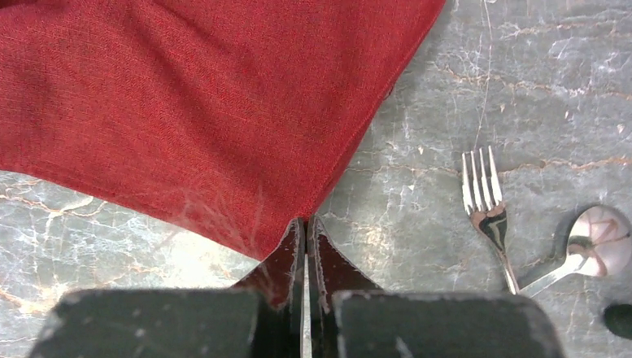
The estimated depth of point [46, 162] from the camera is 22.7 cm.
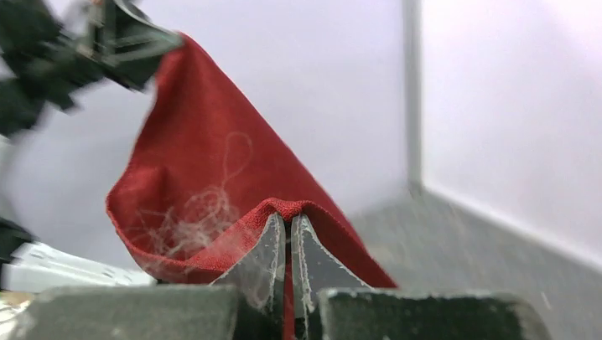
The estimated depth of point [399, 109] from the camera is 106.0 cm.
